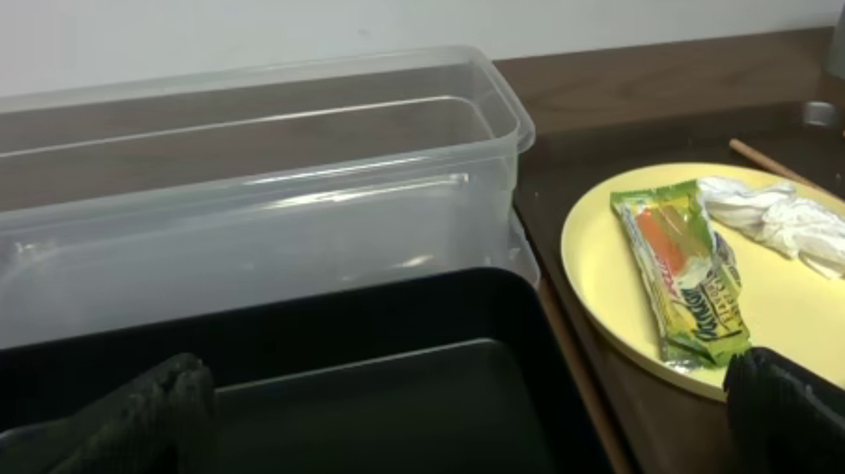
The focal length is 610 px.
Would pushing the white scrap @ (780, 217) toward the gripper mean moving it rightward in the camera's view?
no
If the robot grabbed at the view's centre and missed the white scrap @ (780, 217), which way should the next attempt move, left or right?
right
Would cropping away the right half of this picture keep the snack wrapper @ (679, 250) in view?
no
